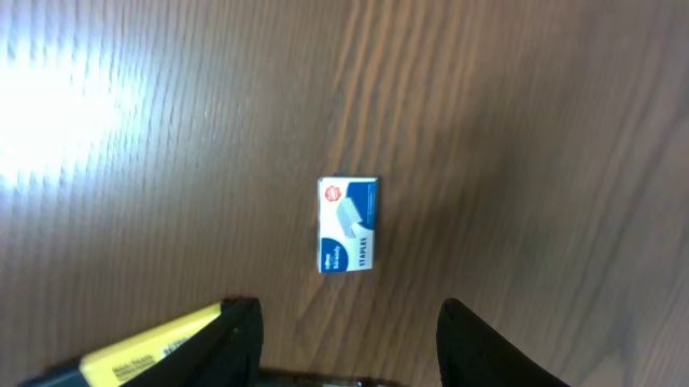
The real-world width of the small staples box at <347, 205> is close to 3.1 cm.
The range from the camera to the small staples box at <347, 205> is 18.9 cm.
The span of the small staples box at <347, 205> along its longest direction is 5.3 cm.
